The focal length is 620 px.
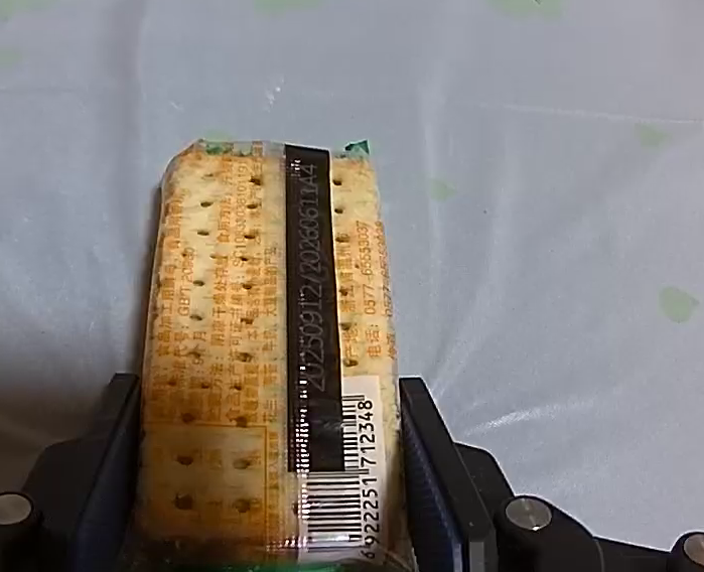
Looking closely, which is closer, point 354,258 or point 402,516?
point 402,516

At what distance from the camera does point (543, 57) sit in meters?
0.201

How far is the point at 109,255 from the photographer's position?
136mm

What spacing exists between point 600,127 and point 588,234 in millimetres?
47

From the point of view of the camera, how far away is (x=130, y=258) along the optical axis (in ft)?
0.448

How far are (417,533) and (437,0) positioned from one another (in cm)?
18.7

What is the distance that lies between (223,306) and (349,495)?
0.042 meters

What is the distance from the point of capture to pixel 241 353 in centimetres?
11.0

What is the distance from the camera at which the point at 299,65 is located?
0.181 m

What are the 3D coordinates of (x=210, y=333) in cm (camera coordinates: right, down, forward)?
(-2.6, 0.9, 11.1)

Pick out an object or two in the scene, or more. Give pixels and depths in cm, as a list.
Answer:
- long cracker pack (271, 333): 11.3 cm
- pale tablecloth (372, 31): 19.6 cm

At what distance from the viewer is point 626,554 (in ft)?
0.259

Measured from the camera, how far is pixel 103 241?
0.453ft

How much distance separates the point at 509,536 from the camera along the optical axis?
7.8 centimetres

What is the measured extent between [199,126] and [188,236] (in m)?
0.053

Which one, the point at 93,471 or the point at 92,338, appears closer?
the point at 93,471

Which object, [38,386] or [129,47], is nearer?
[38,386]

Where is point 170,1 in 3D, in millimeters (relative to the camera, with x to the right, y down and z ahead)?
(-61, -98, 192)
